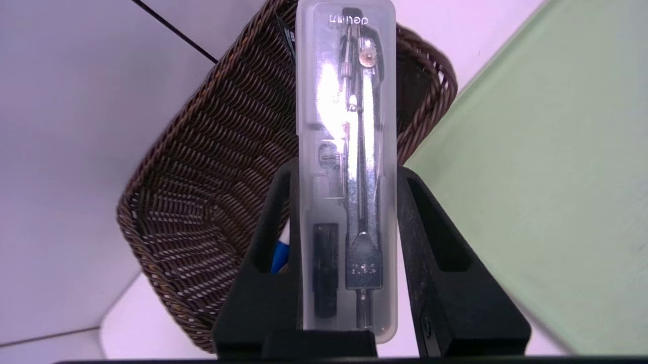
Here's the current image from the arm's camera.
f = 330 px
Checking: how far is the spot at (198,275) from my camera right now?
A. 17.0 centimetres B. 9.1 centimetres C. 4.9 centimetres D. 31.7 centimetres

D. 31.7 centimetres

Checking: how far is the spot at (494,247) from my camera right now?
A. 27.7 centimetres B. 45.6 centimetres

A. 27.7 centimetres

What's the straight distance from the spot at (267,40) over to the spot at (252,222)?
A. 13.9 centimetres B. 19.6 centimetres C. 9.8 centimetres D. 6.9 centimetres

B. 19.6 centimetres

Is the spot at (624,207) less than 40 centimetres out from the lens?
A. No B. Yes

B. Yes

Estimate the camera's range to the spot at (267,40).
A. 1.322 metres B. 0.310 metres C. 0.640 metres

B. 0.310 metres

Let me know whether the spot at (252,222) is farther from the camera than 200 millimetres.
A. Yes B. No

A. Yes

